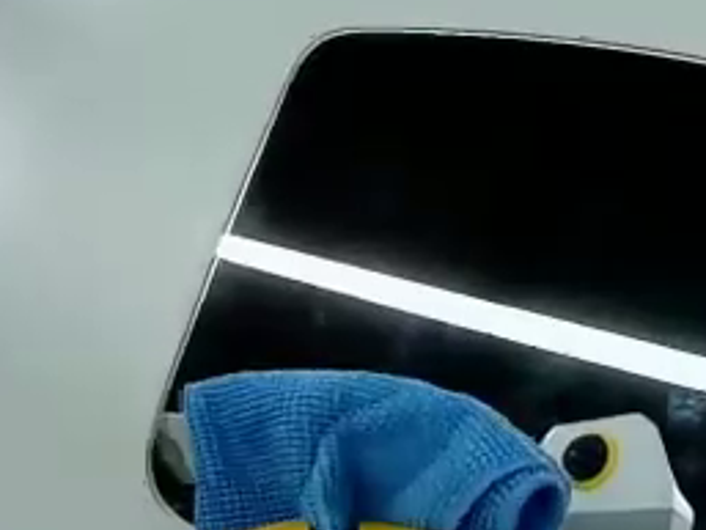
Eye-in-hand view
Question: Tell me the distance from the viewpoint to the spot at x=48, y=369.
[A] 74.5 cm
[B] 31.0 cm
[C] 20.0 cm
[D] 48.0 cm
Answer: C

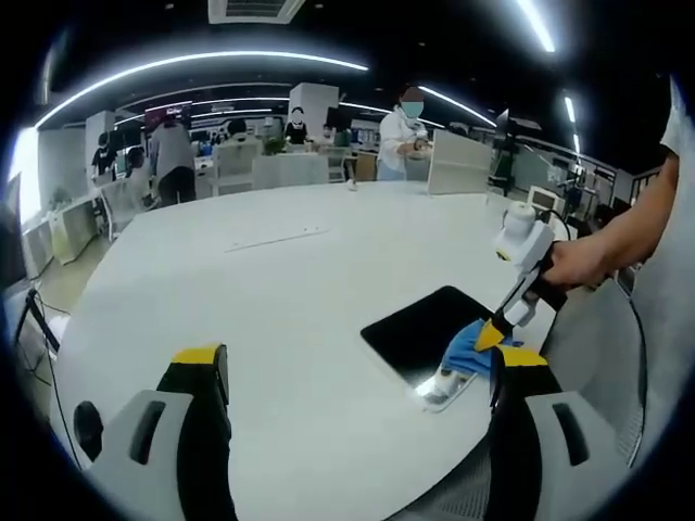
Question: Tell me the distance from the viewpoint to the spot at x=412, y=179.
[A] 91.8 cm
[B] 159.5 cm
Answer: B

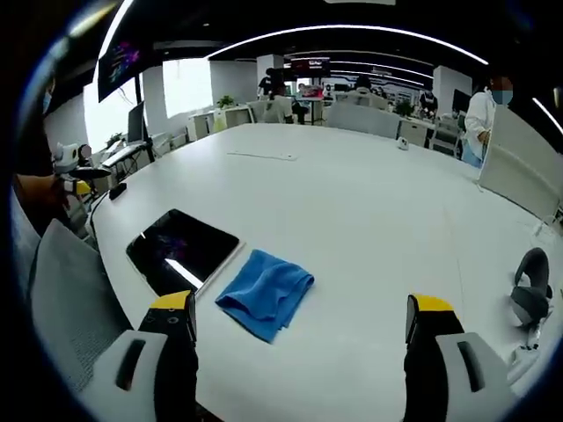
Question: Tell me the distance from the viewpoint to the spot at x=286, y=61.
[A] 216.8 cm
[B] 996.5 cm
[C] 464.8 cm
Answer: C

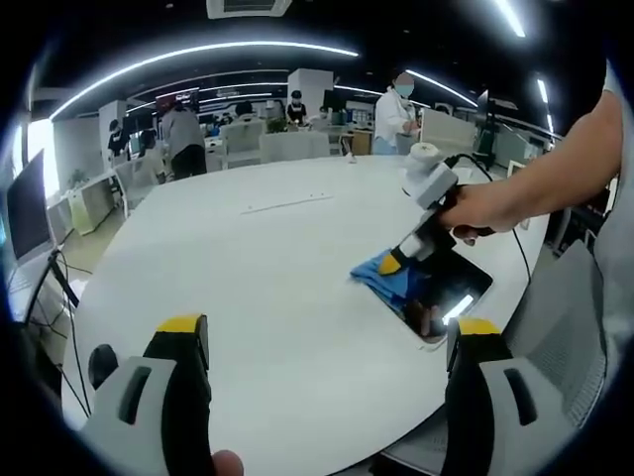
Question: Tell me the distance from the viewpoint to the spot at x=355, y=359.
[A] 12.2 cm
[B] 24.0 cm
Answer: B

